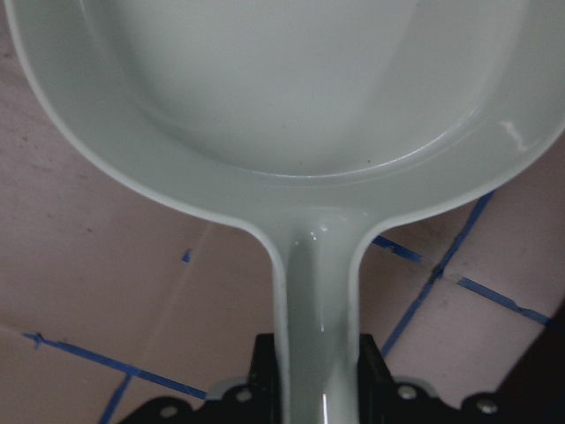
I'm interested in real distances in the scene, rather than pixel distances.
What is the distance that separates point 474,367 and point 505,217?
0.179m

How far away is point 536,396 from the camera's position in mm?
489

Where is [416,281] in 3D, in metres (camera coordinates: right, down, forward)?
(0.138, 0.072, 0.430)

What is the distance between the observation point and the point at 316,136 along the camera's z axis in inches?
8.60

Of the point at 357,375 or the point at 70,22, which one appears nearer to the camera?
the point at 357,375

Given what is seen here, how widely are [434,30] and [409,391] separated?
17.6cm

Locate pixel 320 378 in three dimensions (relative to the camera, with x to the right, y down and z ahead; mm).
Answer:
(13, 62, 152)

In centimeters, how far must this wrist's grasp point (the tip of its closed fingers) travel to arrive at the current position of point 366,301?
28.4

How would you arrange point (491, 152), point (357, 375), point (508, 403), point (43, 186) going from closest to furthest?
1. point (508, 403)
2. point (357, 375)
3. point (491, 152)
4. point (43, 186)

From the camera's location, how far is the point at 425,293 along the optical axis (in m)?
0.434

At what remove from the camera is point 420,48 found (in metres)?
0.211

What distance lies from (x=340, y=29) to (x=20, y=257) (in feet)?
1.169

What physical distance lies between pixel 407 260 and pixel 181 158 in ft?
0.954

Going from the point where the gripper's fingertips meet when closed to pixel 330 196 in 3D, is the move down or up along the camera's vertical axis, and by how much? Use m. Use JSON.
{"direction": "up", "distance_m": 0.065}

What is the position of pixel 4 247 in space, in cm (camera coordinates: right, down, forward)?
(-26.2, 3.3, 38.3)

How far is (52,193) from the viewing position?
372 millimetres

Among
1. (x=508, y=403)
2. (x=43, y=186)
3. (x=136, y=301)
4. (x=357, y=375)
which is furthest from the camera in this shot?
(x=136, y=301)

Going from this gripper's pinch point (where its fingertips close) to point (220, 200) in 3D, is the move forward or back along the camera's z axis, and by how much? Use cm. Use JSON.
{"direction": "forward", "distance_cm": 2.5}

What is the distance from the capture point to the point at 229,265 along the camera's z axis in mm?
407

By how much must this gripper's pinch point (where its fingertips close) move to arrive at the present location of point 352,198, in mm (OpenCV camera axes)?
(20, -64, 33)

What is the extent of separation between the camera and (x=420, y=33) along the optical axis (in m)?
0.210

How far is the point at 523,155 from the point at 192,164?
0.487 ft

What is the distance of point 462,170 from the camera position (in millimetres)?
181

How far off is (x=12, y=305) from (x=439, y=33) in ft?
1.424

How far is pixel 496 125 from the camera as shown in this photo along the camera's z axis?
18.9 cm

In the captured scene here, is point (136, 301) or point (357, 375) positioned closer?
point (357, 375)
